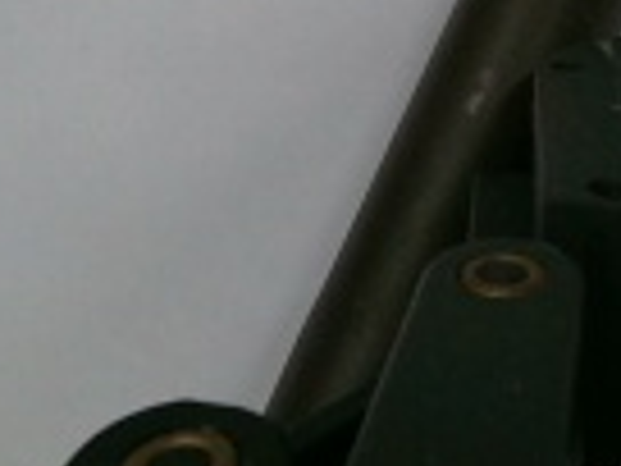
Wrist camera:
<question>Which is nearer to us in this shot, the surface at 207,358 or the surface at 340,331?</question>
<answer>The surface at 340,331.</answer>
<question>How much greater is the camera distance to the surface at 93,326 than to the surface at 372,198? [millimetres]</question>
<answer>29 millimetres.</answer>
<question>In three-dimensional space, how far apart are the surface at 221,171 and the surface at 93,326? [millimetres]</question>
<answer>23 millimetres.</answer>
